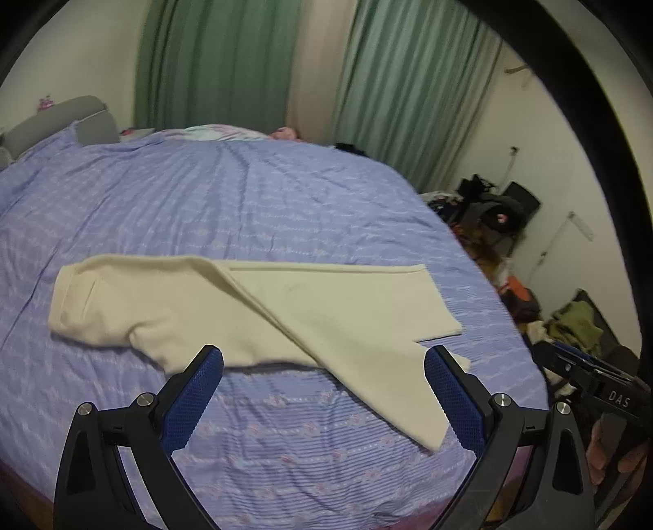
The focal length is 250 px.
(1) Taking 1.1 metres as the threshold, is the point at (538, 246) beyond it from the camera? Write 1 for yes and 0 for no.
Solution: 1
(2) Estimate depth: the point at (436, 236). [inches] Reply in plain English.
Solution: In this image, the depth of the point at (436, 236) is roughly 36.5 inches.
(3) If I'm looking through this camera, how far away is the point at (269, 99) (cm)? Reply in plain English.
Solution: The range from the camera to the point at (269, 99) is 170.6 centimetres.
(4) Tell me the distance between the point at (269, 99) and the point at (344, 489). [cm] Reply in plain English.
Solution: The vector from the point at (269, 99) to the point at (344, 489) has a length of 236.4 centimetres.
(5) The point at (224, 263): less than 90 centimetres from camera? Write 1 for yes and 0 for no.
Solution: 1
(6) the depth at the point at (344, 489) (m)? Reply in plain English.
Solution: The point at (344, 489) has a depth from the camera of 0.276 metres.
